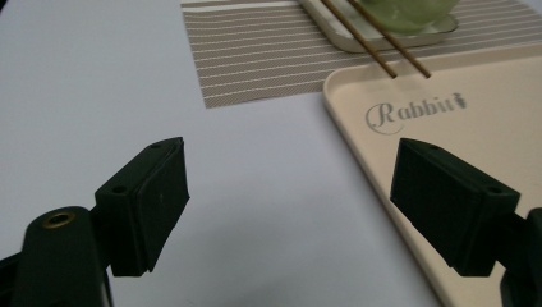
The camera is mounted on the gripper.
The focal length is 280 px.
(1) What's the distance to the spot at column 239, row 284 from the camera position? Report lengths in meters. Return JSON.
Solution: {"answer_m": 0.138}
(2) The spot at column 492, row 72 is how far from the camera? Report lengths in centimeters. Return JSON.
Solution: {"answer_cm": 27.2}
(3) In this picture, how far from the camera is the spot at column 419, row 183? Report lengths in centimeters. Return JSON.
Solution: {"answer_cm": 9.1}
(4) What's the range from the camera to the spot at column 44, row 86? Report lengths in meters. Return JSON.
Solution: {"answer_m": 0.206}
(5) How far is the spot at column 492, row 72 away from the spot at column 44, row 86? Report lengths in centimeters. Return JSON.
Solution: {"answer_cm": 39.6}
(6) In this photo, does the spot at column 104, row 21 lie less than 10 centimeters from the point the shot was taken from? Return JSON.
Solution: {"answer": false}
